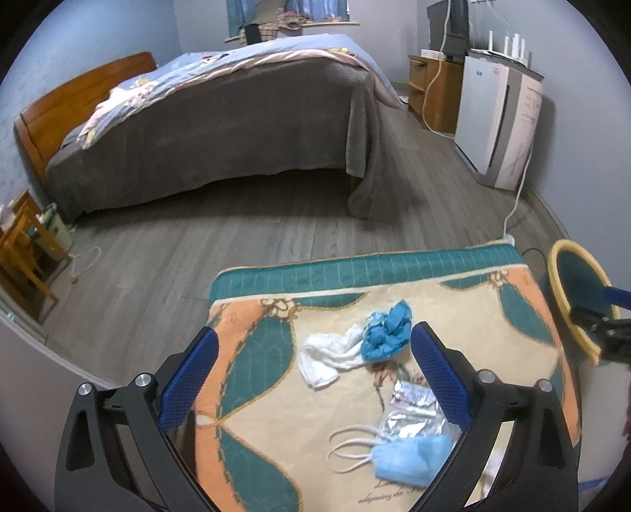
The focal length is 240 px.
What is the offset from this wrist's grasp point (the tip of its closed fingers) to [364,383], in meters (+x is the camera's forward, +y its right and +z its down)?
(0.110, 0.053, 0.102)

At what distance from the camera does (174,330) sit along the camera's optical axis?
0.541 m

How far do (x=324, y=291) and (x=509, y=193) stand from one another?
1068mm

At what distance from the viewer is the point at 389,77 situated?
2.248 meters

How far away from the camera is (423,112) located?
1.214 meters

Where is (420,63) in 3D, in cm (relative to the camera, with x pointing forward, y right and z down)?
(103.5, 65.6, -123.1)

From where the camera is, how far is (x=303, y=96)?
54.3cm

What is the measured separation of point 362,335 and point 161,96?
2.970 feet

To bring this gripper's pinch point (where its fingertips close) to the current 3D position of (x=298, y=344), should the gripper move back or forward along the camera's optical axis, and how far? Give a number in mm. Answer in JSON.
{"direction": "forward", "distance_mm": 145}

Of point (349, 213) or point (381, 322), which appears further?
point (349, 213)

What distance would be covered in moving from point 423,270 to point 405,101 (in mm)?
2091

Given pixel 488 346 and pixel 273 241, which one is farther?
pixel 273 241

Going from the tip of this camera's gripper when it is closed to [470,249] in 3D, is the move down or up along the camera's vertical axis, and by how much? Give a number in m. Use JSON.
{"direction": "up", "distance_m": 0.051}

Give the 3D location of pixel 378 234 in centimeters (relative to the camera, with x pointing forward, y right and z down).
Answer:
(70.2, 18.6, -7.6)

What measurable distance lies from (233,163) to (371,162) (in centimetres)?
43.4

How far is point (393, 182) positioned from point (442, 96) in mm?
845

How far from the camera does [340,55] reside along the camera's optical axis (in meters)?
0.472

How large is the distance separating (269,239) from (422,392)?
0.600 m

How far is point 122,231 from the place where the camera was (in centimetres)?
84.5

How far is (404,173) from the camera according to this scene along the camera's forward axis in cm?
91.7

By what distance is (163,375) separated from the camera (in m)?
0.068

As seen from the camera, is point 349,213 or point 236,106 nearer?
point 236,106

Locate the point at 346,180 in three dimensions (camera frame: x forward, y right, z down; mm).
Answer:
(896, 118, -304)

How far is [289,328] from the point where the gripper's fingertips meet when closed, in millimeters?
168

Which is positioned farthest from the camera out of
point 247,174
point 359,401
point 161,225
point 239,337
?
point 161,225

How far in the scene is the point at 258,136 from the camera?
637 mm

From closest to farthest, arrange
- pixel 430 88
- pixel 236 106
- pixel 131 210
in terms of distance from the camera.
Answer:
pixel 236 106 < pixel 131 210 < pixel 430 88
